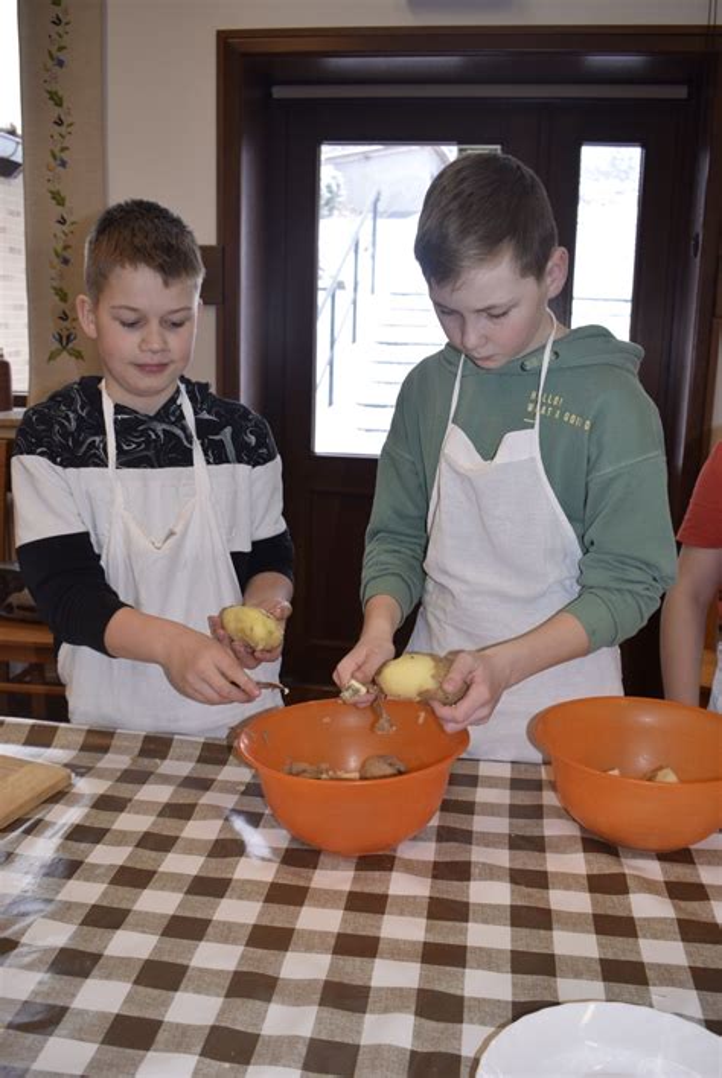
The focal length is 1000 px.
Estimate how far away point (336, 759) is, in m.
1.11
